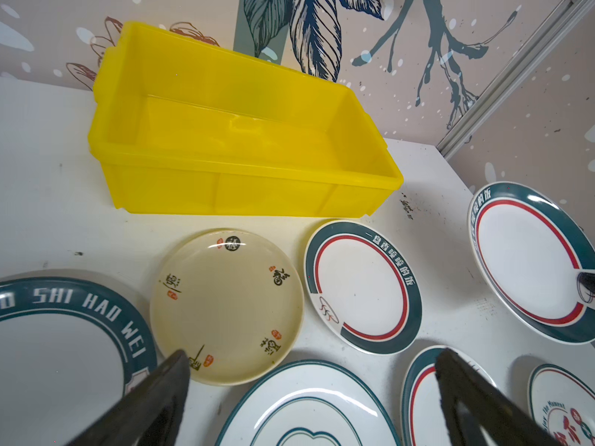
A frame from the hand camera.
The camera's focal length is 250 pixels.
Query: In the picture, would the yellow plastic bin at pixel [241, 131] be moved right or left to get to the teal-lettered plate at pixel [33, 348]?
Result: left
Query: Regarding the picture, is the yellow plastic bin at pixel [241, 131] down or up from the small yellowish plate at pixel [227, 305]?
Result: up
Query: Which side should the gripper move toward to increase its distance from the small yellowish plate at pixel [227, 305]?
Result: right
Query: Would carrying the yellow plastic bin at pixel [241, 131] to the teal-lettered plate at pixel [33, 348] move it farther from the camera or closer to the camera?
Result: closer
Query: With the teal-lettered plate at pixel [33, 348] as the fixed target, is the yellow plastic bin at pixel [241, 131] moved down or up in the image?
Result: down
